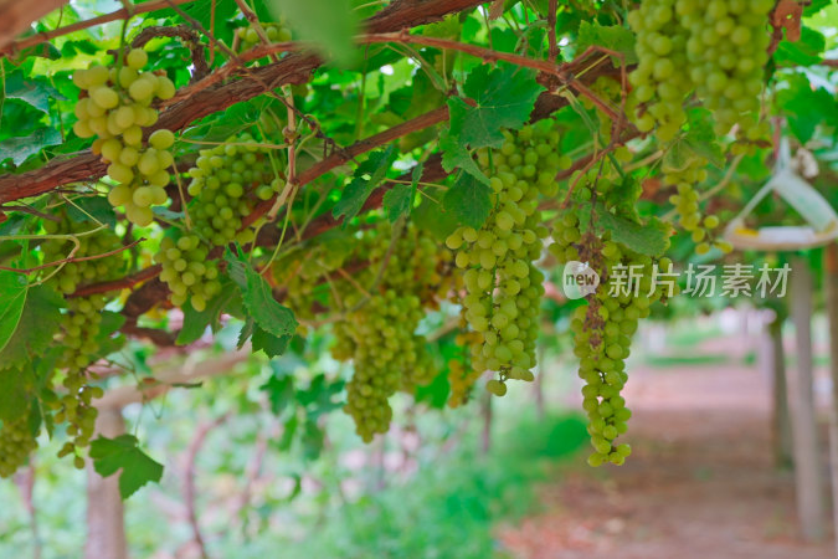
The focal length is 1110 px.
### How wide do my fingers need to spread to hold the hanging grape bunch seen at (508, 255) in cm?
approx. 9.8 cm

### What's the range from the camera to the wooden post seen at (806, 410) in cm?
approx. 422.5 cm

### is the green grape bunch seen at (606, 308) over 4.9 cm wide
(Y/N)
Y

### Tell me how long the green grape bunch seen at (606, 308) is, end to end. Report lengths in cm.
approx. 30.5 cm

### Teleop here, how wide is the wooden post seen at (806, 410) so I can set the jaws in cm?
approx. 8.7 cm

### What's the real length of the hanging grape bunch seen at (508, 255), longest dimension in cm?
approx. 28.0 cm

